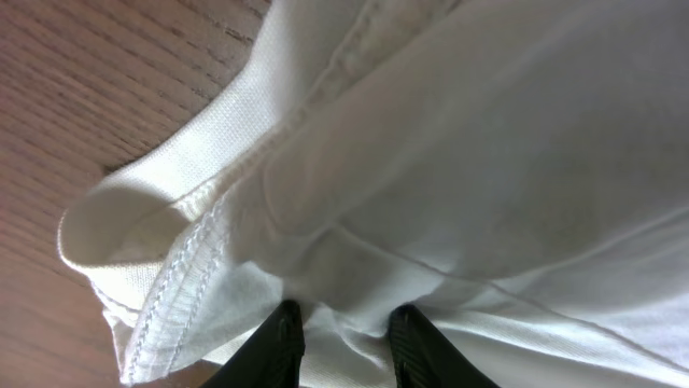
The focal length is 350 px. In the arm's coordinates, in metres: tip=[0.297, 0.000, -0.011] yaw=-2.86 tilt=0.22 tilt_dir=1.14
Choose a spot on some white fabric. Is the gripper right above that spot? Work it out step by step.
White fabric: pixel (458, 183)
Spot straight below the gripper: (344, 318)
Offset right in the image: about 0.020 m
Offset up in the image: about 0.048 m
Image right, in the arm's axes = (cos(yaw), sin(yaw)) = (cos(-2.86), sin(-2.86)) = (-0.961, -0.278)
Image up, in the arm's axes = (-sin(yaw), cos(yaw)) = (0.278, -0.961)
Move = offset right * image right + offset up * image up = 0.020 * (-0.961, -0.278) + 0.048 * (0.278, -0.961) = (-0.006, -0.052) m
Target = tip + move = (0.297, 0.000) + (-0.006, -0.052) = (0.291, -0.052) m
Distance to move = sqrt((-0.006)^2 + (-0.052)^2) = 0.052 m
Lined up (within 0.02 m)? 0.052 >= 0.02, so no
